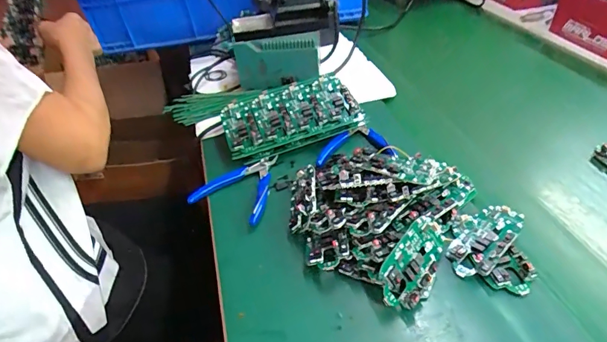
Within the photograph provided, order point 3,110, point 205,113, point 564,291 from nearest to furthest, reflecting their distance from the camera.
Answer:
point 564,291
point 3,110
point 205,113

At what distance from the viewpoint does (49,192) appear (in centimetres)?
57.4

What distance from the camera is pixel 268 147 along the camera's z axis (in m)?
0.550

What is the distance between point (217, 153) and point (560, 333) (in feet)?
1.687

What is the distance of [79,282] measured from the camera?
578 millimetres

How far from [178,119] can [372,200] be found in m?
0.386

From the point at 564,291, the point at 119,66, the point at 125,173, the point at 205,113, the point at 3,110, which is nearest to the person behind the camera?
the point at 564,291

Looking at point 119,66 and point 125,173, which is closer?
point 125,173

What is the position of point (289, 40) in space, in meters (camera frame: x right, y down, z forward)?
(-0.023, -0.214, 0.647)

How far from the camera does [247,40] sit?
0.660 metres

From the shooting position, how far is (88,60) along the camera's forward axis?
2.347 ft

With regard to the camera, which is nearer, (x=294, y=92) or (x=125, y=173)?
(x=294, y=92)

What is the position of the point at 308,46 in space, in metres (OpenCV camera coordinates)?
(0.009, -0.209, 0.660)

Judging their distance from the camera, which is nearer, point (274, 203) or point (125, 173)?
point (274, 203)

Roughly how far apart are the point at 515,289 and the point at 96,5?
95.0cm

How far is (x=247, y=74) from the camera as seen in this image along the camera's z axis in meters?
0.670

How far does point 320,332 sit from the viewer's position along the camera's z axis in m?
0.360

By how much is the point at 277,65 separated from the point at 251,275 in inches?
15.31

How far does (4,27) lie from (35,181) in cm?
42.6

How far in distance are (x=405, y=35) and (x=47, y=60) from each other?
0.783 m

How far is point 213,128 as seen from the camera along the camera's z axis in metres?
0.620

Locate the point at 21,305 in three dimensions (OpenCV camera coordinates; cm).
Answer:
(-37.2, 17.7, 51.9)

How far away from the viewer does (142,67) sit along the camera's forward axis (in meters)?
1.384
